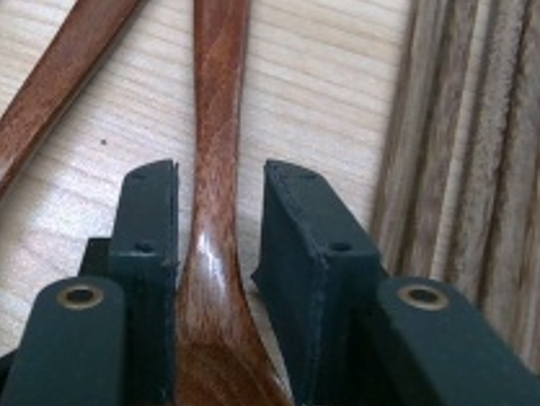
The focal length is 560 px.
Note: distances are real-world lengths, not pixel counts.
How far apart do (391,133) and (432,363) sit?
79mm

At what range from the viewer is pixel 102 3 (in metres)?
0.13

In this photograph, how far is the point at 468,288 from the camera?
11.8 centimetres

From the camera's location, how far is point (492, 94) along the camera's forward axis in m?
0.14

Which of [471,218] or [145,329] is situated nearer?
[145,329]

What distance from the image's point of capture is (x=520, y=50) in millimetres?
143

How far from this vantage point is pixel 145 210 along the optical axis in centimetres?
8.0

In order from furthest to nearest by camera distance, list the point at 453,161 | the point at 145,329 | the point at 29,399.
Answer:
1. the point at 453,161
2. the point at 145,329
3. the point at 29,399

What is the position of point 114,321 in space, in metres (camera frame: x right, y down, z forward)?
(-0.018, 0.013, 0.062)

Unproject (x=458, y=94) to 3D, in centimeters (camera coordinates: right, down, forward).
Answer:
(4.1, -2.5, 13.4)

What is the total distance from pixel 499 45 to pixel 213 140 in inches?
3.22

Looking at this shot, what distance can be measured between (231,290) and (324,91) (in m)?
0.06

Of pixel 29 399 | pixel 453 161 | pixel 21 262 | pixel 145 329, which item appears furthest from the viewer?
pixel 453 161

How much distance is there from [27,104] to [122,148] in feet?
0.07

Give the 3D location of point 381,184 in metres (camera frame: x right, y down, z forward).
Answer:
(0.023, -0.004, 0.127)

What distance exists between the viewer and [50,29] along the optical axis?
13.0 cm

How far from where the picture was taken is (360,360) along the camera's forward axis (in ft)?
0.24

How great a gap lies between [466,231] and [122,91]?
8.0 cm

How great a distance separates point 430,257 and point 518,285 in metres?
0.02

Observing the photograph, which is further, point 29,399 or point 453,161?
point 453,161

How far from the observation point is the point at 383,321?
0.07 m

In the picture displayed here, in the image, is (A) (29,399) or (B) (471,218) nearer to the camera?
(A) (29,399)

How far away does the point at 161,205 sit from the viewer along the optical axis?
0.08 m
